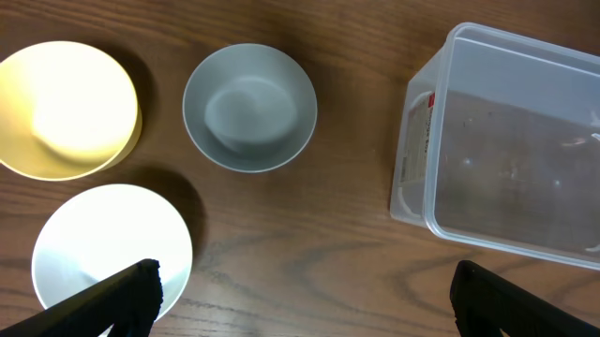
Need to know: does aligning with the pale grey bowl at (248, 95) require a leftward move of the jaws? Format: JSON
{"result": true}
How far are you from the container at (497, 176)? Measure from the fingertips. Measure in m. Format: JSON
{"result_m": 0.345}
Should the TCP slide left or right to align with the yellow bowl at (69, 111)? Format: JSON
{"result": "left"}
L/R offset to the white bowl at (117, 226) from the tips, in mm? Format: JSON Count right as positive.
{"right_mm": -173}
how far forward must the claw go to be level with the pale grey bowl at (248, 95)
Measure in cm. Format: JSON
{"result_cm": 25.1}
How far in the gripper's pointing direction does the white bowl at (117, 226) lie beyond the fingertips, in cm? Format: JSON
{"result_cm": 16.1}
